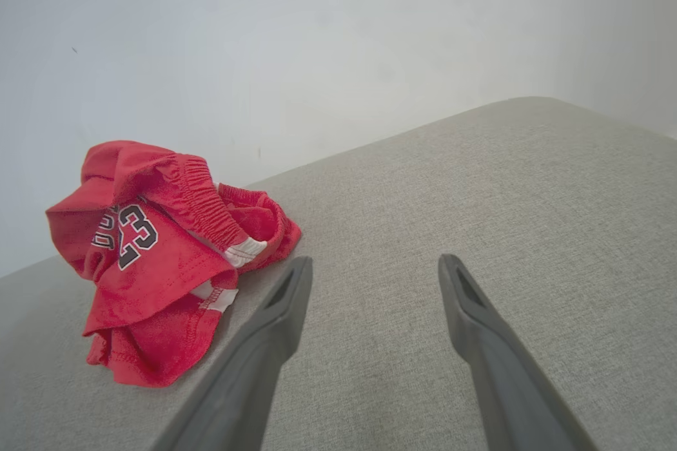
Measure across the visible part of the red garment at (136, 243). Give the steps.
Physical size ≈ 12.4 cm
Opposite edges: (75, 191), (220, 314)
Size in the image = √((220 - 75)² + (314 - 191)²) = 190 px
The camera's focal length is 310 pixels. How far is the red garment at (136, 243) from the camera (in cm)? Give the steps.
Distance from the camera = focal length · physical size / size in the image = 310 · 12.4 / 190 = 20.2 cm
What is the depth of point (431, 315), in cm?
19.4
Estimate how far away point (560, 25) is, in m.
0.547
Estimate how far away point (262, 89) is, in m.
0.541
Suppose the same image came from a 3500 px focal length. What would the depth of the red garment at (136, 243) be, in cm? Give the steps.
Distance from the camera = focal length · physical size / size in the image = 3500 · 12.4 / 190 = 228.4 cm
